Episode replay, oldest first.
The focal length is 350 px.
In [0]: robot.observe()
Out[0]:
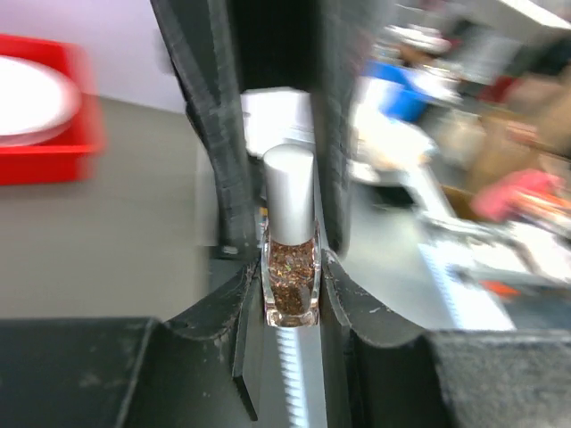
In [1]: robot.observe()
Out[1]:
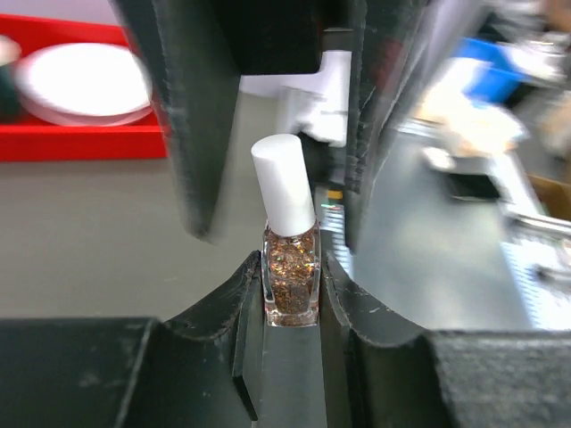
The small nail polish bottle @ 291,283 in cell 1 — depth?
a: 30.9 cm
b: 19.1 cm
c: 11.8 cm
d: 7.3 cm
c
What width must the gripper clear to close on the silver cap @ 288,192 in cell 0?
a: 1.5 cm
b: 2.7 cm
a
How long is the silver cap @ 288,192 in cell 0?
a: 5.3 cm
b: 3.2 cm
b
